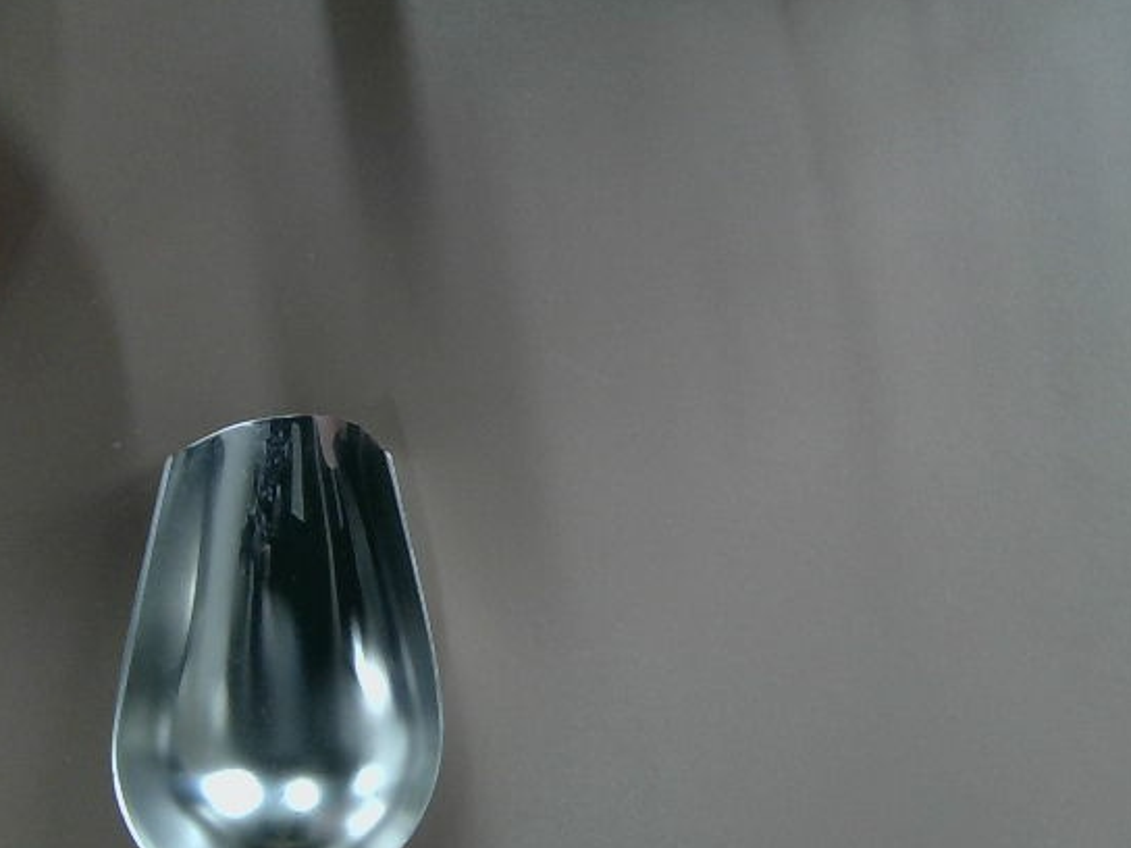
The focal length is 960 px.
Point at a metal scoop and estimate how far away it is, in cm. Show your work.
Pixel: (281, 699)
Edges: (119, 692), (439, 692)
Apparent span = 439 - 119 = 320 px
Physical span ~ 9.4 cm
Depth = focal length * physical span / apparent span = 960 * 9.4 / 320 = 28.2 cm
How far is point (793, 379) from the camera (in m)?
0.325
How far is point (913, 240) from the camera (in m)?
0.325
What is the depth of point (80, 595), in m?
0.318
